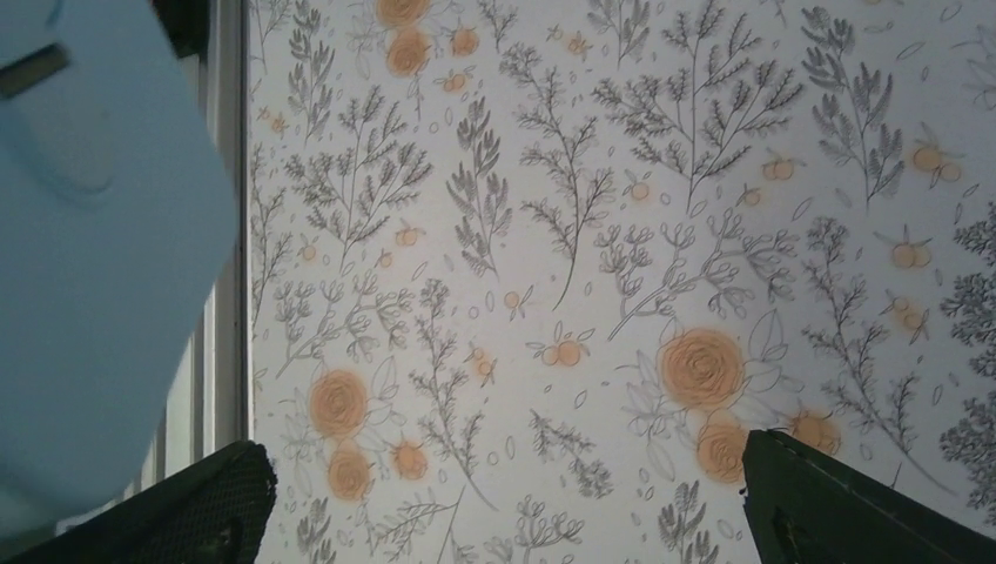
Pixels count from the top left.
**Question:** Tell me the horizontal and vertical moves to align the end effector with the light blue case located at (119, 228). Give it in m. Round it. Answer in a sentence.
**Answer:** The offset is 0.06 m left and 0.05 m up.

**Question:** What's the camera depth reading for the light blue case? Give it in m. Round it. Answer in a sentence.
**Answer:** That's 0.07 m.

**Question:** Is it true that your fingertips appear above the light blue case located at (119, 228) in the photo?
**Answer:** No.

